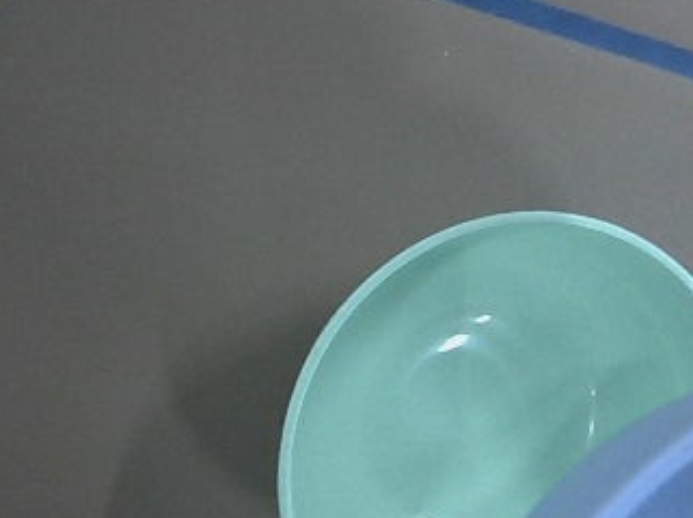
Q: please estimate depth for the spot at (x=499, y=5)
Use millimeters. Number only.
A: 355
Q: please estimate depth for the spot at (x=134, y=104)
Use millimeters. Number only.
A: 334
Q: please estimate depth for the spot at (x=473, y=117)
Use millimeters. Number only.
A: 355
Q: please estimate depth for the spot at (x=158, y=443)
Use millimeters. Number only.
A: 340
